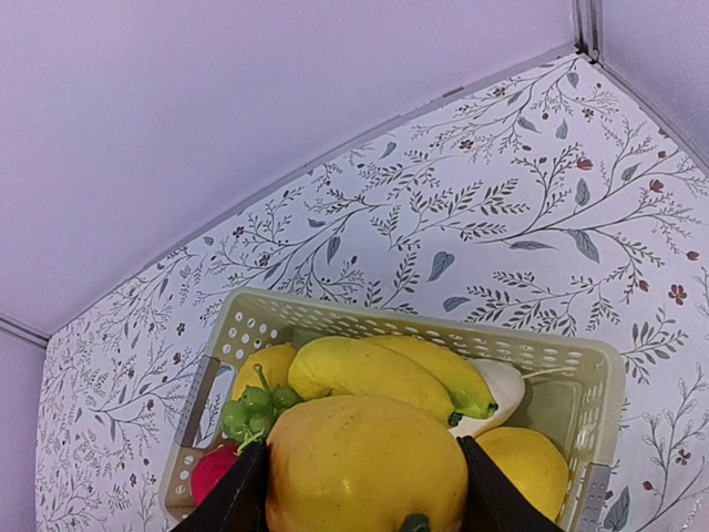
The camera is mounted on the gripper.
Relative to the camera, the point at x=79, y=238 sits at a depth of 19 inches.
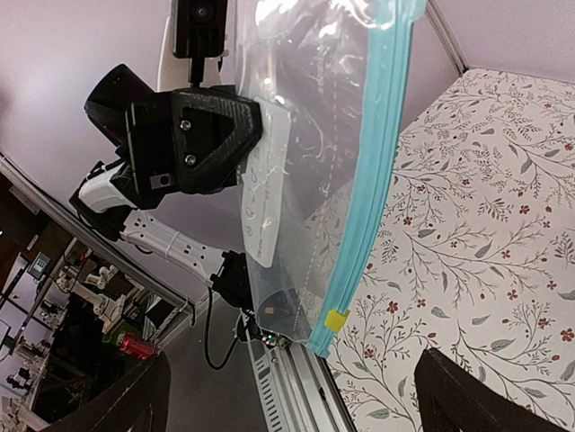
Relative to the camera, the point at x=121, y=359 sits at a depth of 107 inches.
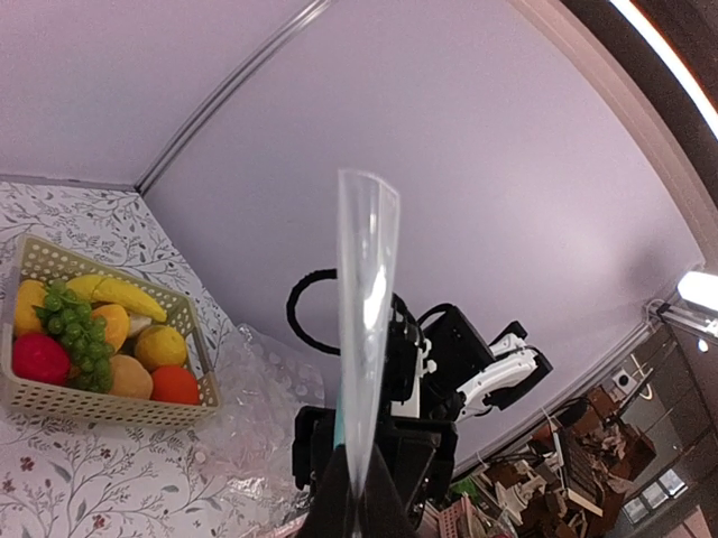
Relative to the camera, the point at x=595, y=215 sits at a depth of 27 inches.
